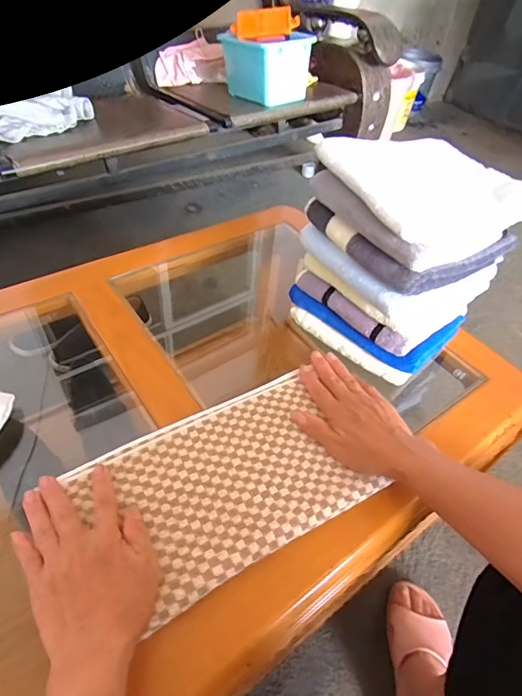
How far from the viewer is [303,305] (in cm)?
60.0

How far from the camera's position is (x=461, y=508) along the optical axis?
1.199ft

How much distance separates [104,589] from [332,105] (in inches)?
58.17

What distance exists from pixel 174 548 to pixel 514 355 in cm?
113.7

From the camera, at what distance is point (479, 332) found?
1264mm

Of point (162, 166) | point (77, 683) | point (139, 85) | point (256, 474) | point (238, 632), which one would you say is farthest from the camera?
point (139, 85)

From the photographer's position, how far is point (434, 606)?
71.0cm

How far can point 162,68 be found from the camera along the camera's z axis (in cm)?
148.2

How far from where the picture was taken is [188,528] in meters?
0.399

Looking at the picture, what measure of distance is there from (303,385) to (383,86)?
138.2 centimetres

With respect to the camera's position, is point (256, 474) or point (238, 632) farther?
point (256, 474)

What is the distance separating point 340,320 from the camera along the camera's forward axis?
564 millimetres

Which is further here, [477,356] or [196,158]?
[196,158]

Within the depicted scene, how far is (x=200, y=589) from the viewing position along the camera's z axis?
36.6 centimetres

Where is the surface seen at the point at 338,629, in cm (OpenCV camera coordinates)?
(12.5, 45.6, 69.8)

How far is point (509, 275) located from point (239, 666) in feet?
5.153

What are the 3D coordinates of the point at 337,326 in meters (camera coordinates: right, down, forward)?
(0.102, -0.028, 0.572)

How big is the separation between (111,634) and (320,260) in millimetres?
426

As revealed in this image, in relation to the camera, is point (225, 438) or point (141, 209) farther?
point (141, 209)

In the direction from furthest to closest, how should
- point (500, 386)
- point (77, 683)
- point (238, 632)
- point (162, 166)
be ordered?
point (162, 166), point (500, 386), point (238, 632), point (77, 683)

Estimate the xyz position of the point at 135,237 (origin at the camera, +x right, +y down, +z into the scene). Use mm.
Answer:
(-453, -396, 1554)

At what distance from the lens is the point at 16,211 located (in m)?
1.095

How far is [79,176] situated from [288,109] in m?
0.651
